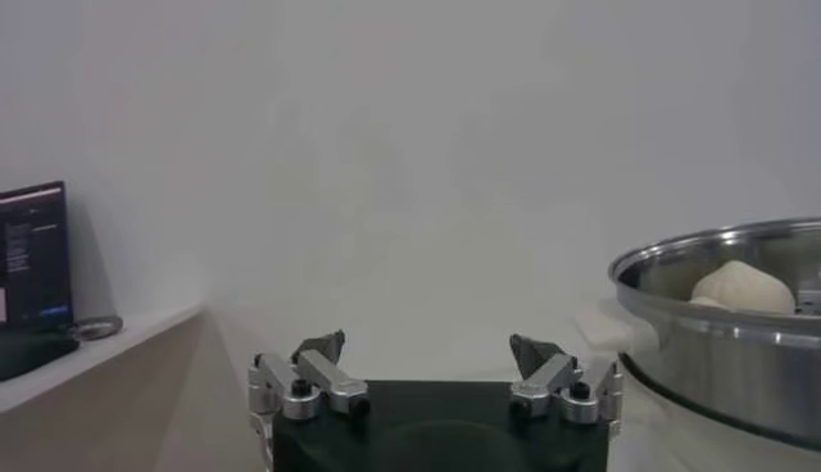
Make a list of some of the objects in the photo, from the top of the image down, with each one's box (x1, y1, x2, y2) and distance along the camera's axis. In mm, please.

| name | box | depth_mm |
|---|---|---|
| black laptop | [0, 182, 78, 381] | 710 |
| metal steamer pot | [609, 219, 821, 450] | 234 |
| white steamed bun | [691, 260, 795, 314] | 379 |

